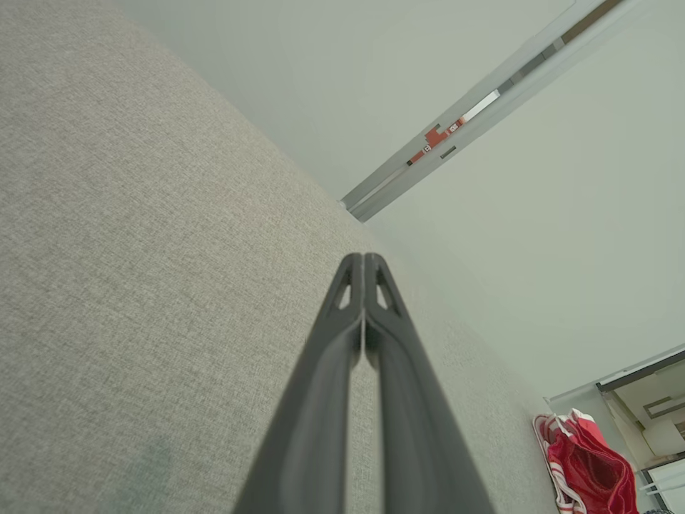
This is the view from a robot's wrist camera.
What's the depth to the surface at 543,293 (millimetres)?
~897 millimetres
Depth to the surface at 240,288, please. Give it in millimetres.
~236 millimetres
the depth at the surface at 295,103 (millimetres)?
~668 millimetres
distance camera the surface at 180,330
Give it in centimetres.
~19.1 centimetres
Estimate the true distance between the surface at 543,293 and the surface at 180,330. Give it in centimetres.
~93.9 centimetres
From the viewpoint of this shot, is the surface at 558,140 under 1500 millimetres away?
yes
